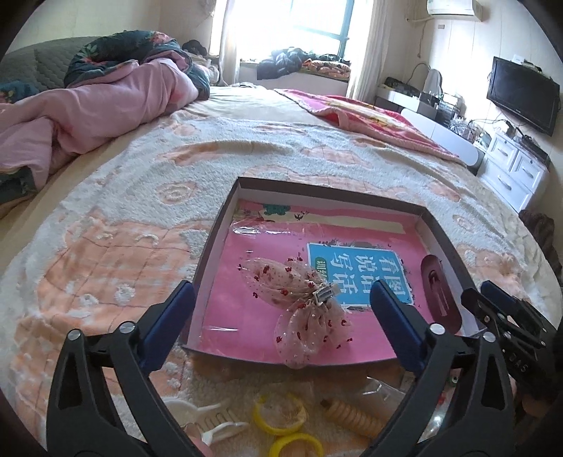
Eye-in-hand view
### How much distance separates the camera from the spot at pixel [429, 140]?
Roughly 81.3 cm.

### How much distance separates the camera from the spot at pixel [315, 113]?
Roughly 76.9 cm.

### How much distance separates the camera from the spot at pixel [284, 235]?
Roughly 25.7 cm.

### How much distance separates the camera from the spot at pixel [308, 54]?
Roughly 215.2 cm.

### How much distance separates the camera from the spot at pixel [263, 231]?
Roughly 25.6 cm.

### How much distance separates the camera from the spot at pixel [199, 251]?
Roughly 22.6 cm.

